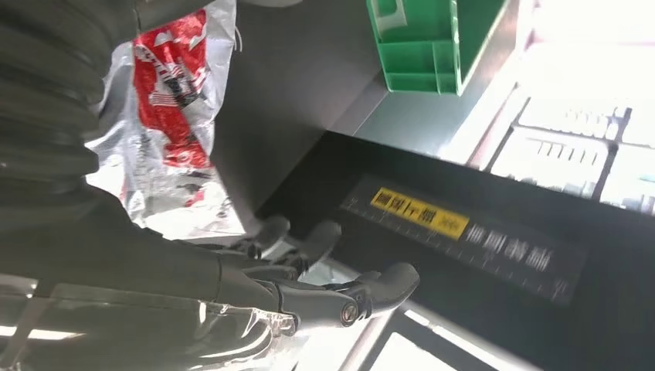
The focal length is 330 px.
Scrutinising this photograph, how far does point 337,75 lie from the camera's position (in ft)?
1.412

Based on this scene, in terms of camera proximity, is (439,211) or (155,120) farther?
(439,211)

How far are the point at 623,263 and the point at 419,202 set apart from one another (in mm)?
157

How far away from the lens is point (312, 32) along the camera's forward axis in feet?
1.240

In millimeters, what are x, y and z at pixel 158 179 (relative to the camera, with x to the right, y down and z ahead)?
(-116, -7, 228)

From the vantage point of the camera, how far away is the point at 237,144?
344 millimetres

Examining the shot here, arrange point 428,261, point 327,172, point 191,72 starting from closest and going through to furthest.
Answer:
point 191,72, point 428,261, point 327,172

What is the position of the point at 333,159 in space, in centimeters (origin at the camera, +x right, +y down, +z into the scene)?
(0.8, -3.7, 40.9)

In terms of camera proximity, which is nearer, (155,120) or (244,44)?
(155,120)

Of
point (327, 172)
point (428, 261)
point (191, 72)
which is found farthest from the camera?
point (327, 172)

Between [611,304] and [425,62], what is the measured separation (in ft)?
1.159

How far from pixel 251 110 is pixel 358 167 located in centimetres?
13.5

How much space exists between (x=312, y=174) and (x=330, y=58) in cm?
14.6

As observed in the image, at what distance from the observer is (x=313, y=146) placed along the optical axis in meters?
0.435

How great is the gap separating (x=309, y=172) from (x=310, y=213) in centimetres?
6.2

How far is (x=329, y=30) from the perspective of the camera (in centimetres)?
39.7

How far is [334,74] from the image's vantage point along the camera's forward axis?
0.427m

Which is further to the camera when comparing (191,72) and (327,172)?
(327,172)

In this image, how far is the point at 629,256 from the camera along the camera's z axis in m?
0.235

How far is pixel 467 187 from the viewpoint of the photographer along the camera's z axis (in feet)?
1.046

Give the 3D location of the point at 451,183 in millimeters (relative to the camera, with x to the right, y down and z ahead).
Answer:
(124, -6, 328)

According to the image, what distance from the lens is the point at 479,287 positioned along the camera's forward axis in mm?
258

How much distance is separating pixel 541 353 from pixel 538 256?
0.237ft
